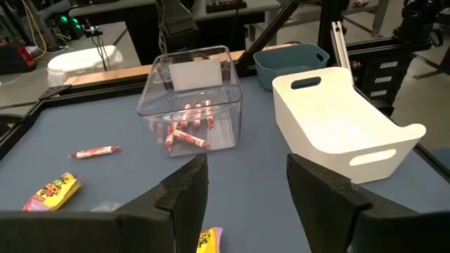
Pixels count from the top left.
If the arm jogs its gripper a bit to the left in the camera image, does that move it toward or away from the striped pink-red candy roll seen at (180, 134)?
Toward.
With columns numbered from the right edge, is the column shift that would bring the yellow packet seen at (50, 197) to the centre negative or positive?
Negative.
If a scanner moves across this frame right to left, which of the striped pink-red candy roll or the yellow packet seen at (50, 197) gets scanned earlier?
The striped pink-red candy roll.
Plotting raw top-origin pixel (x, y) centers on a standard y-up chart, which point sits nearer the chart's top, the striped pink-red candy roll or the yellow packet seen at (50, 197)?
The yellow packet.
